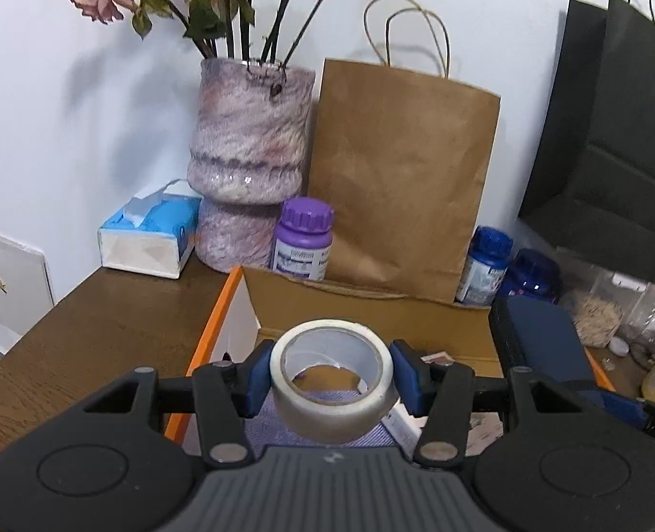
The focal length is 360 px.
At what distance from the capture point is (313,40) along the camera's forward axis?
0.381 metres

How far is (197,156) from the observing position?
34.6 centimetres

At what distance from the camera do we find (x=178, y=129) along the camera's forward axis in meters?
0.456

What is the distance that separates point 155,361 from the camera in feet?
0.896

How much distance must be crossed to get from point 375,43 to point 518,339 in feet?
1.224

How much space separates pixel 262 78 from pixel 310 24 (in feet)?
0.482

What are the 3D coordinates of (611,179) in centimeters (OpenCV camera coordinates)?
(31.6, -9.6, 29.9)

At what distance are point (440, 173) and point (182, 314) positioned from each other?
0.304 m

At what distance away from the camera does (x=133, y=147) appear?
476 mm

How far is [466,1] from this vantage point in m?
0.329

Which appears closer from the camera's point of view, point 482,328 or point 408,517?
point 408,517

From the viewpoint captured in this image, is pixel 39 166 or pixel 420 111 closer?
pixel 420 111

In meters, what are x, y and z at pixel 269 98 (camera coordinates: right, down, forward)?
(-0.056, -0.159, 0.313)

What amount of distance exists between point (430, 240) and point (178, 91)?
1.290ft

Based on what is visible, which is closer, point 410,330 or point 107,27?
point 410,330

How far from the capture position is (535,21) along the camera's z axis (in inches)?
12.68

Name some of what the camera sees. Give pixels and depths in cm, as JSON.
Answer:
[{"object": "open orange cardboard box", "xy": [222, 319], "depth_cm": 24.1}, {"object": "brown paper bag", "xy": [400, 170], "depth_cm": 37.1}, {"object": "tissue box", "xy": [150, 232], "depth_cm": 35.2}, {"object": "purple pouch", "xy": [267, 429], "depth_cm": 23.3}, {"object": "blue case", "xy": [539, 338], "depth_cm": 16.8}]

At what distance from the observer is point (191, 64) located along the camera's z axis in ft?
1.353
